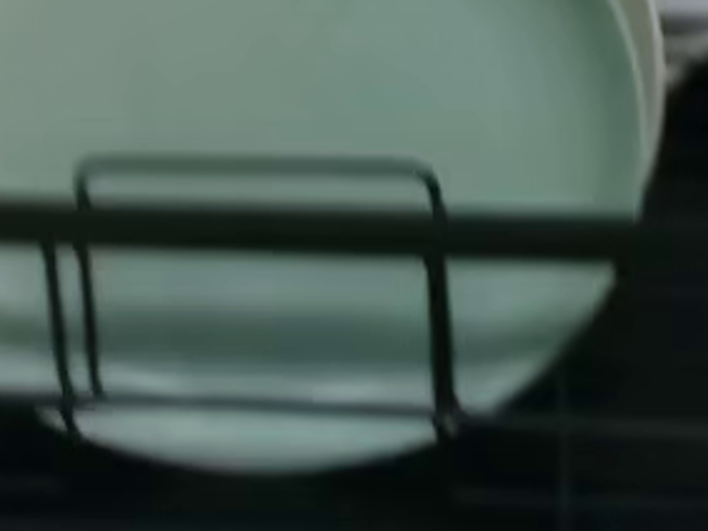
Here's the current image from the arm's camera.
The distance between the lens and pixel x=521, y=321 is 36.0 cm.
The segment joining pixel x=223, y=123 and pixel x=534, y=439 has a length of 11.5 cm.
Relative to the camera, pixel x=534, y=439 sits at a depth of 39.3 cm.
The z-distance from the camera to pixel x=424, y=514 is 36.8 cm.
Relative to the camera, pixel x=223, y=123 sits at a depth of 36.3 cm.
